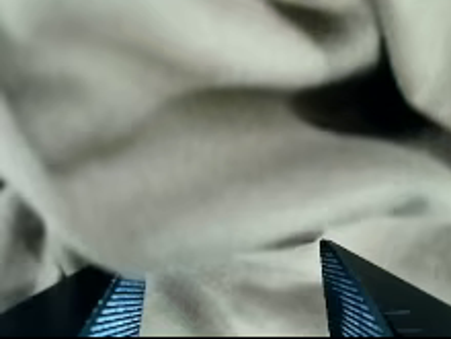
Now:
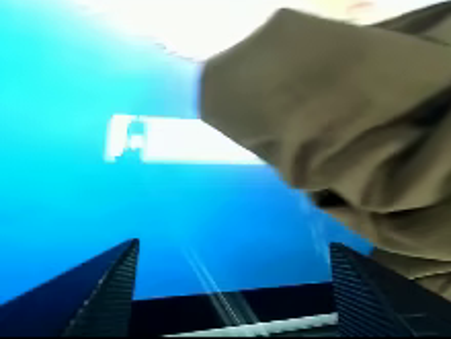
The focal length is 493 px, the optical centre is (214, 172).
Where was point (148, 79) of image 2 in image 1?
out of view
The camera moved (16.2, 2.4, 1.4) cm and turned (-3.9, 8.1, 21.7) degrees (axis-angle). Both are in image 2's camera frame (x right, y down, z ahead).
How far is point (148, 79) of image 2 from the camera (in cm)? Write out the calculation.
In image 1: out of view, so can't triangulate
Estimated depth ≈ 20.6 cm
